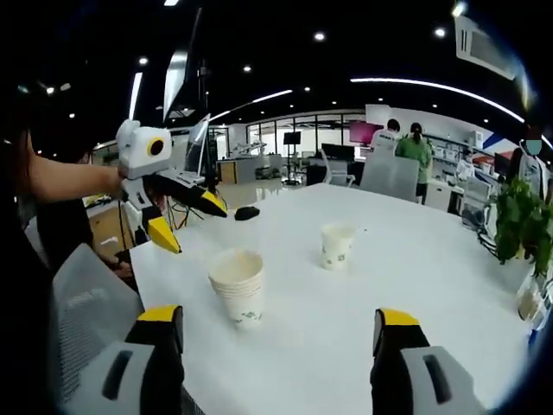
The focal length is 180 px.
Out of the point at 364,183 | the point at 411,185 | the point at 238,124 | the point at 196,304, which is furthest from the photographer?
the point at 238,124

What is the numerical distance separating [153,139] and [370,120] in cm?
552.6

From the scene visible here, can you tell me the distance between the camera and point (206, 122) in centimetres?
55.9

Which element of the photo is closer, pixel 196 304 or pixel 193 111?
pixel 196 304

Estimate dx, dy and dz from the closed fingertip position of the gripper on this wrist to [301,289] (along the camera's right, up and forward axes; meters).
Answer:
(0.034, -0.067, 0.198)

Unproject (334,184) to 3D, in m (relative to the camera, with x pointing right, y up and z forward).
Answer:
(0.754, 0.512, 2.268)

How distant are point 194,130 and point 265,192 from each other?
355.9 cm

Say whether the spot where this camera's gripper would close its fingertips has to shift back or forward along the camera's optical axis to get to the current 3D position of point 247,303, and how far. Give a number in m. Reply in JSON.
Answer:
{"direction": "forward", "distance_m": 0.085}

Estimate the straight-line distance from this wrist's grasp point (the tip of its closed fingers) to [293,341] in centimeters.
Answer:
14.8

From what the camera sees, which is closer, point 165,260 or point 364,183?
point 165,260

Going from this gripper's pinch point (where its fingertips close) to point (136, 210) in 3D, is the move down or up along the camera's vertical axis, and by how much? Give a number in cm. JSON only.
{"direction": "up", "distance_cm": 7.1}

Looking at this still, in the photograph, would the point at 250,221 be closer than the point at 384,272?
No

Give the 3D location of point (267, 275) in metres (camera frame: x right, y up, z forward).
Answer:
(-0.020, -0.106, 0.366)

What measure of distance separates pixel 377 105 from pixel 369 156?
4.309 m

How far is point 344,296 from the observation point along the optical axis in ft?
0.982

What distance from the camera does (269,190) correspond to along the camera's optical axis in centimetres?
443.9

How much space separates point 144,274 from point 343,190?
108.0cm

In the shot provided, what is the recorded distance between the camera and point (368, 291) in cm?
30.1

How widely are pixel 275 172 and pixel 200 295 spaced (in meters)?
5.495

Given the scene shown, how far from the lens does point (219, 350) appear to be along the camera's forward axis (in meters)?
0.204

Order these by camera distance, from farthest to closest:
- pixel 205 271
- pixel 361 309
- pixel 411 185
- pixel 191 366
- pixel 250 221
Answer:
pixel 411 185
pixel 250 221
pixel 205 271
pixel 361 309
pixel 191 366

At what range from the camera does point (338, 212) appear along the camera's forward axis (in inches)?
27.74

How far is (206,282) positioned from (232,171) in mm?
5019

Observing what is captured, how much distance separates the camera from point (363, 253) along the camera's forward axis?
0.422 meters

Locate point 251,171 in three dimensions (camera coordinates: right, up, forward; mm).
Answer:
(-761, 1524, 5159)

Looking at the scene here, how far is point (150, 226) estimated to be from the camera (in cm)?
16.5

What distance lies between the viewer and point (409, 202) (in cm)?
85.1
